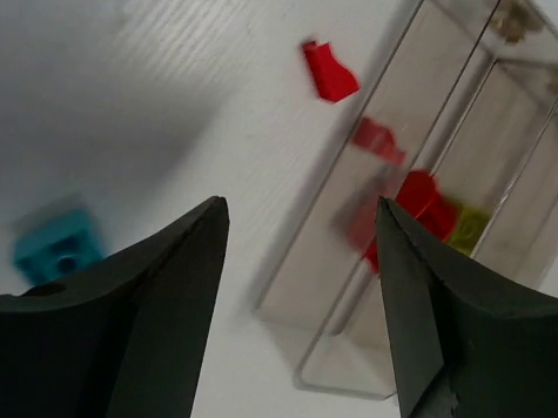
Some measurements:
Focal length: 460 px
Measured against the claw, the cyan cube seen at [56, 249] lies left.
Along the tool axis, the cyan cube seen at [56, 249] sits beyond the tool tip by 0.01 metres.
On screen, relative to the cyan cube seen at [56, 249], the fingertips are higher.
